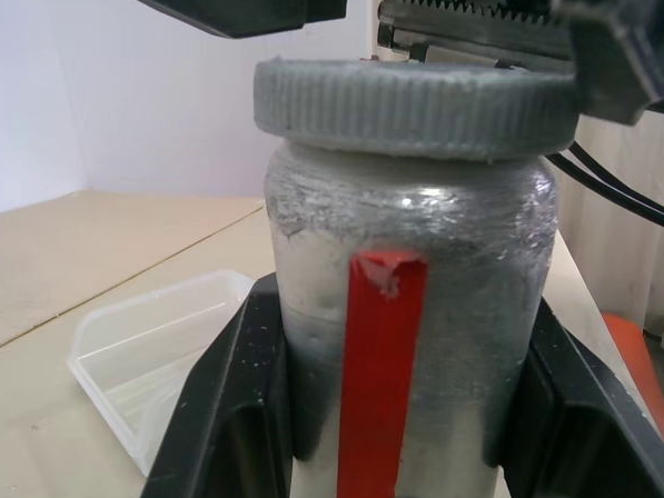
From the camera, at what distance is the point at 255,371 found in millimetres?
62

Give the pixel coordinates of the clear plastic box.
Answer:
(152,352)

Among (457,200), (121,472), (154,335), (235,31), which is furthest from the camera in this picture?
(154,335)

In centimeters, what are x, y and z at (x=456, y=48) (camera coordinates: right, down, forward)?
(2.6, -4.2, 9.2)

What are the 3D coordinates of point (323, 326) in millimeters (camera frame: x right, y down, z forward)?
(-1, 11, 62)

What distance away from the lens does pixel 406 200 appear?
0.179ft

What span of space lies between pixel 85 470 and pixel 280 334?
177 mm

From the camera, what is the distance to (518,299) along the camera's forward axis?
0.195ft

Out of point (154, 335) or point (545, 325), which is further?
point (154, 335)

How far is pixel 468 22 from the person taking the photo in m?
0.09

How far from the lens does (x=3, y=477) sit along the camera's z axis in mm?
189

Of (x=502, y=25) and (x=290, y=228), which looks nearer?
(x=290, y=228)

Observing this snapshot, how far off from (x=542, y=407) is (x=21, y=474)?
22.3 cm

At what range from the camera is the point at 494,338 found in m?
0.06

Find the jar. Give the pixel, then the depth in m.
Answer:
[429, 254], 0.055 m

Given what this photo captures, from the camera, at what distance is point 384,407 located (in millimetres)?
61

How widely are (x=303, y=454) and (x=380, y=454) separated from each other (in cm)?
1.6

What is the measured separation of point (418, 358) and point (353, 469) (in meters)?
0.02

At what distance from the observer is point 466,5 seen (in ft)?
0.28
